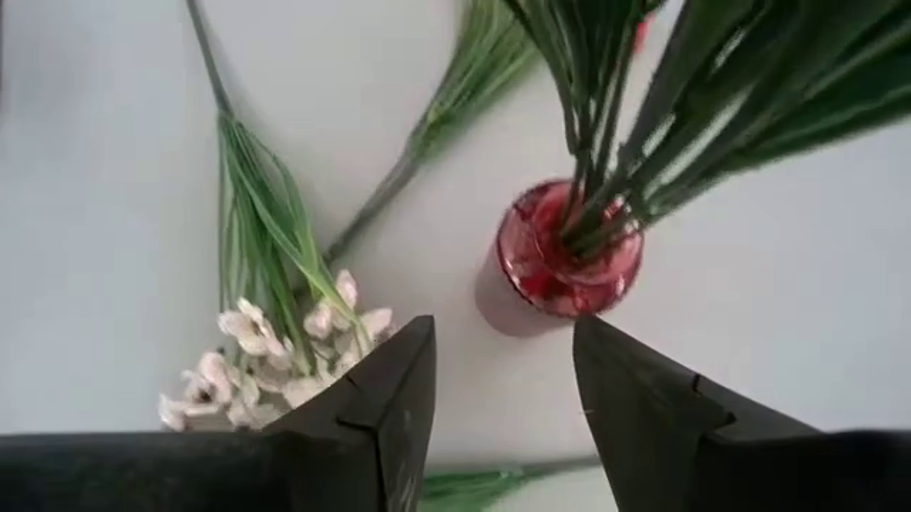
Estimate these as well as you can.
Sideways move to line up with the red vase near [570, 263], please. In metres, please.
Estimate: 0.024 m to the right.
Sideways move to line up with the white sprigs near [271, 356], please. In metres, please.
Estimate: 0.104 m to the left.
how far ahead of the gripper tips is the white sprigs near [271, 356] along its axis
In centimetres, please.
I'd say 9.7 cm.
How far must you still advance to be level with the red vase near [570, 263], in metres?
Around 0.040 m forward.
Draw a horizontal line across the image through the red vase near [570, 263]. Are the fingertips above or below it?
In the image, the fingertips are below the red vase near [570, 263].
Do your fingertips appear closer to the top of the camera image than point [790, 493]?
Yes.
